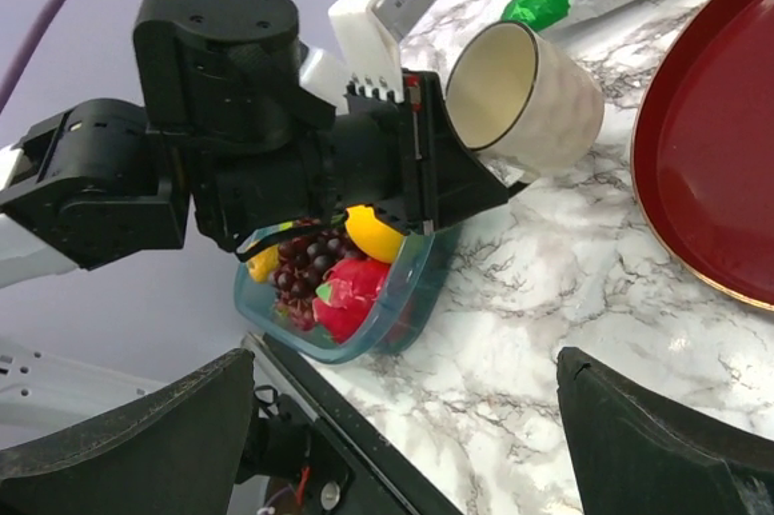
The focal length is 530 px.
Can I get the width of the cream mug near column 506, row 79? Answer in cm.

11.8

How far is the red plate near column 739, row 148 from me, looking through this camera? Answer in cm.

36.7

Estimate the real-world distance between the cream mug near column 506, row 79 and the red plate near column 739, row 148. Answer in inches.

6.9

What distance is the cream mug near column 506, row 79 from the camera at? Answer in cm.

39.6

